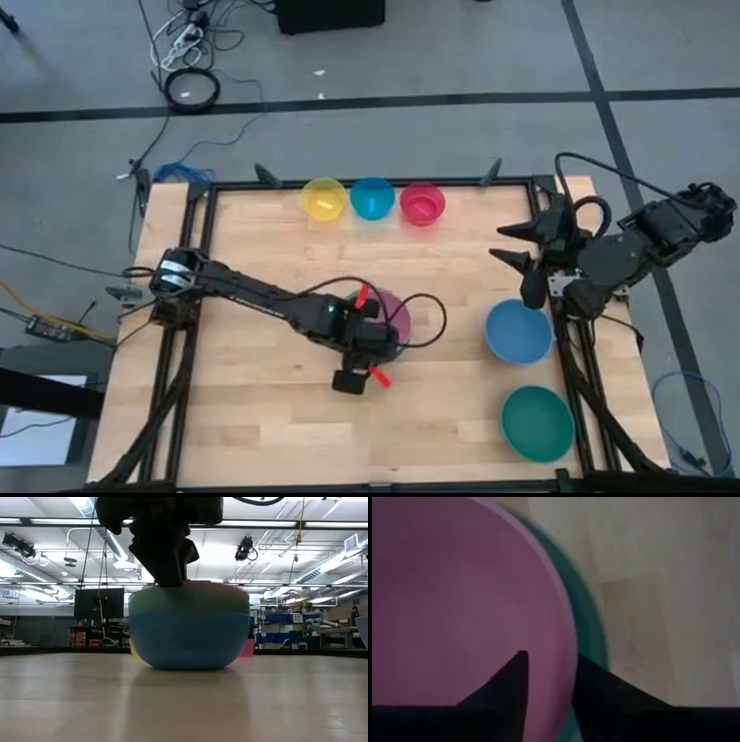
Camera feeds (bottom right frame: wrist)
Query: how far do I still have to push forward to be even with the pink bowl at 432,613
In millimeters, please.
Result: 42mm in the pointing direction.
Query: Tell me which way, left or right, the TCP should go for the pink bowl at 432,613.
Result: Left for the pink bowl at 432,613.
